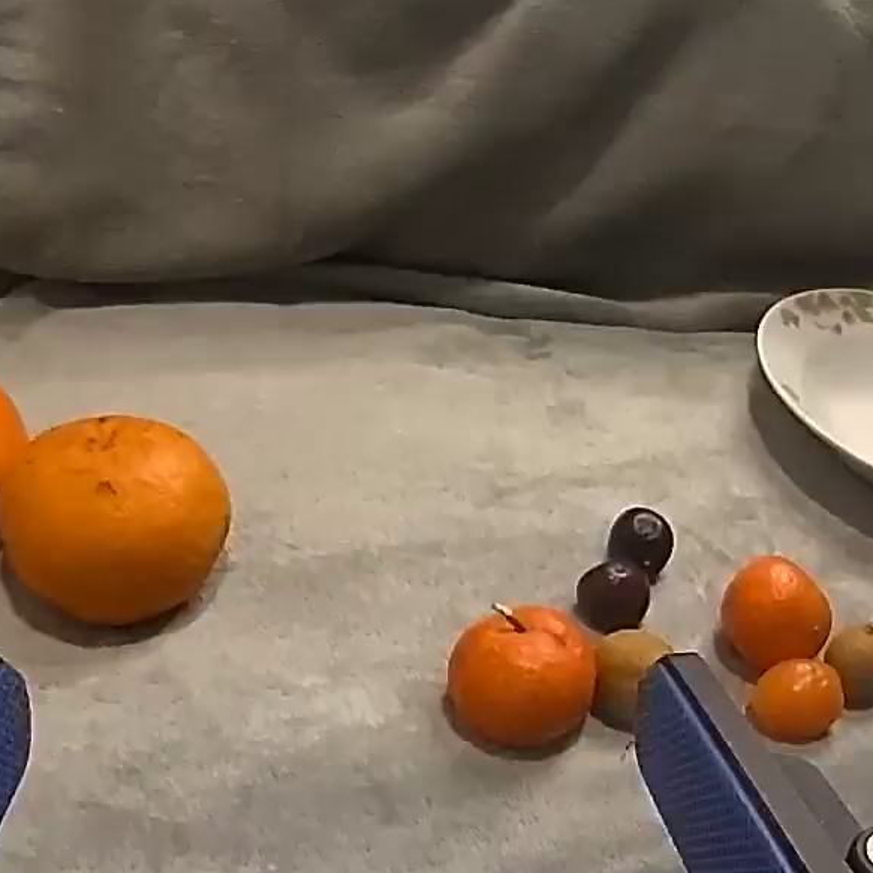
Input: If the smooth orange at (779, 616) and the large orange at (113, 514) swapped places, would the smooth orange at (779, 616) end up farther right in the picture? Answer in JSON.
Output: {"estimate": "no"}
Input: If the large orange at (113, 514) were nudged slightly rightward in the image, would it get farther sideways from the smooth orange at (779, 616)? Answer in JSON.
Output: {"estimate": "no"}
